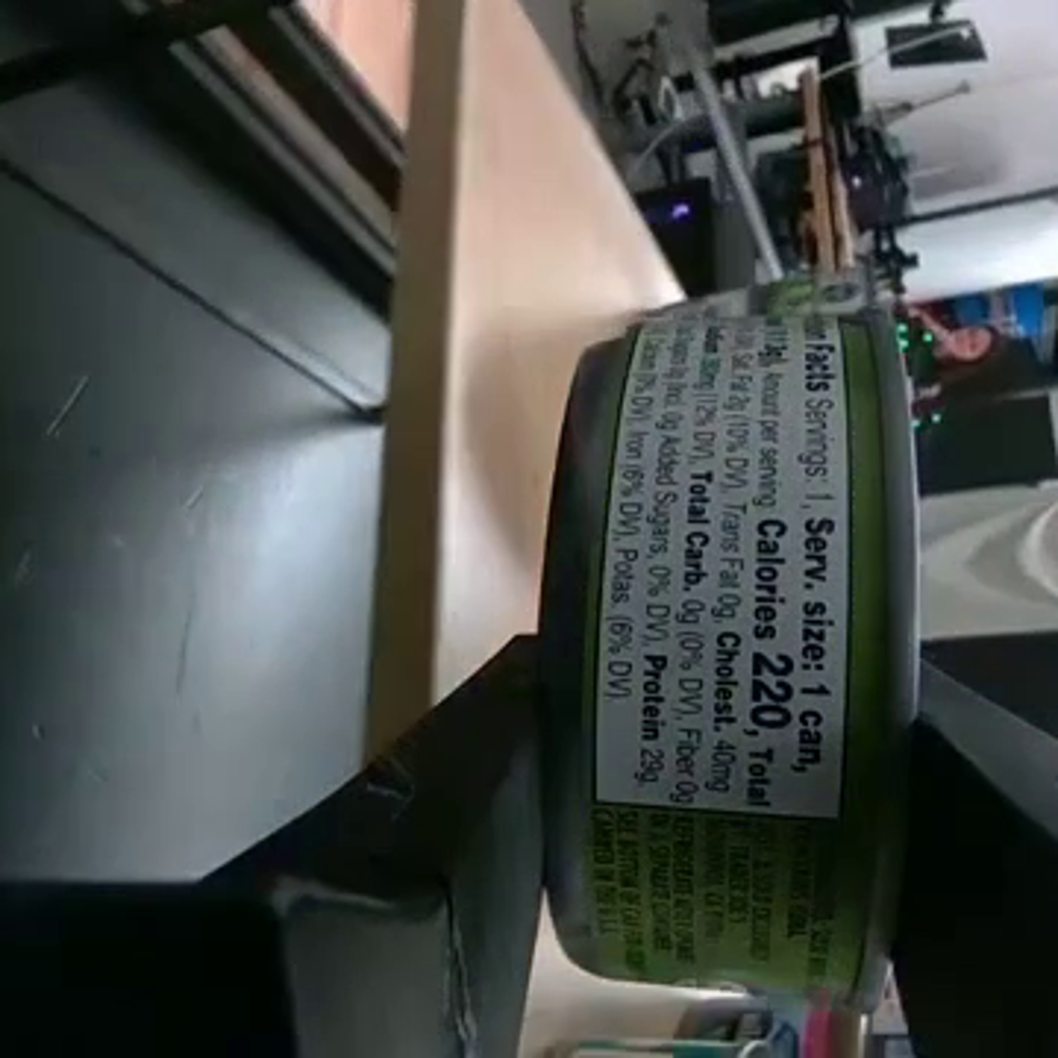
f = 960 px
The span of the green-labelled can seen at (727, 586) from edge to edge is 1.3 inches.
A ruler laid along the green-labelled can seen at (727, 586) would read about 2.6 inches.
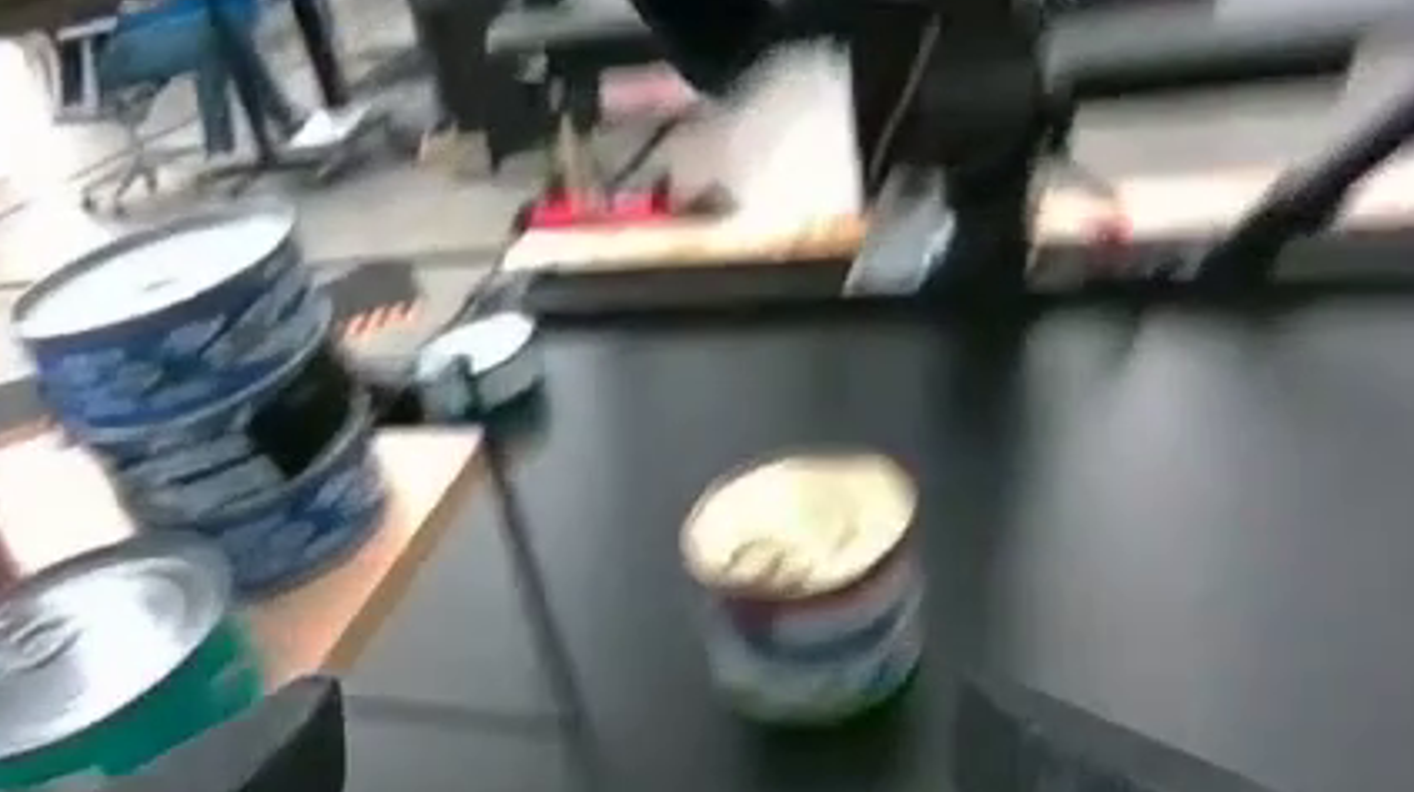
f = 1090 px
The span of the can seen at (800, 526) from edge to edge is 3.2 inches.
